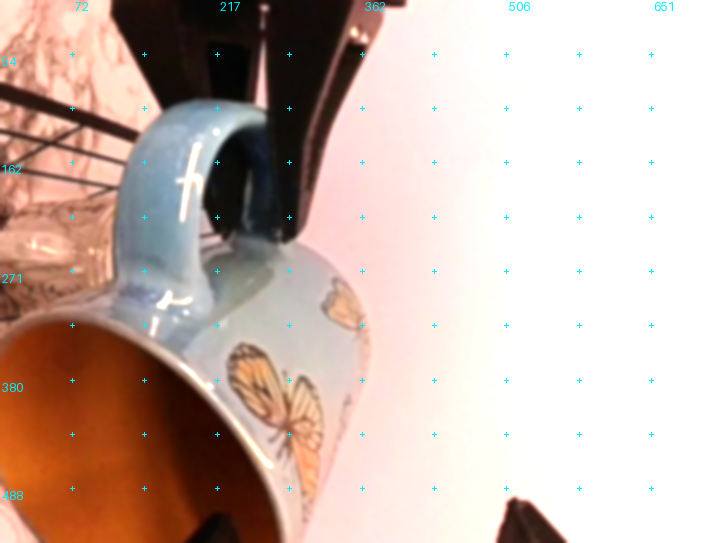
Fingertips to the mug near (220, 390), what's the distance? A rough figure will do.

4 cm

